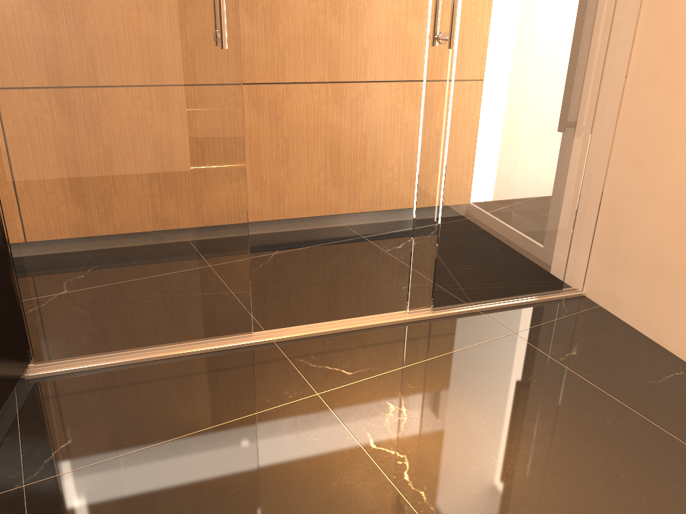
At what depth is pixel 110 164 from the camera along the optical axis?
2.13m

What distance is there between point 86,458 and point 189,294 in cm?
74

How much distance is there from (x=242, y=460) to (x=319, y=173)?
84.1 inches

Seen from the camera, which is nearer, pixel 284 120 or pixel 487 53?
pixel 487 53

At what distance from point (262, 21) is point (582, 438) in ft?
8.51

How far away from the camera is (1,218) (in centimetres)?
210

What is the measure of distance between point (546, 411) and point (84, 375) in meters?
1.78

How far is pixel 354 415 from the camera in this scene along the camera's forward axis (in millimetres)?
2147

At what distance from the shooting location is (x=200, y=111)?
2.16m

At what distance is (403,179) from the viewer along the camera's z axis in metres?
3.90

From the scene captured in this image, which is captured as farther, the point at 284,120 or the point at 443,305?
the point at 284,120

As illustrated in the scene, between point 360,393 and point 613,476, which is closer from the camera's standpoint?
point 613,476

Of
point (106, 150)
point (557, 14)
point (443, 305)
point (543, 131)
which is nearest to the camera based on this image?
point (106, 150)

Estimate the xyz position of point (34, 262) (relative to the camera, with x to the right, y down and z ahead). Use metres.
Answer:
(-1.13, 0.02, 2.18)

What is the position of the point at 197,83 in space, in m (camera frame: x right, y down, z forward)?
(-0.52, -0.62, 2.12)

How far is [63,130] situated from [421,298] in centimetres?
166

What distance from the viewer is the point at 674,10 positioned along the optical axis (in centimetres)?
240

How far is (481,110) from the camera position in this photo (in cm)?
249

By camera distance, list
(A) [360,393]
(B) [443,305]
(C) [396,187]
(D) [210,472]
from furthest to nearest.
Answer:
(C) [396,187] > (B) [443,305] > (A) [360,393] > (D) [210,472]

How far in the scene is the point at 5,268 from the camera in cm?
212

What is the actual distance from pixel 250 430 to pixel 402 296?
1.22m

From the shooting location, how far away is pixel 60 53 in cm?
195

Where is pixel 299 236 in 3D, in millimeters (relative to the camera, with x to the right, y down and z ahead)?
(-273, -129, 3759)
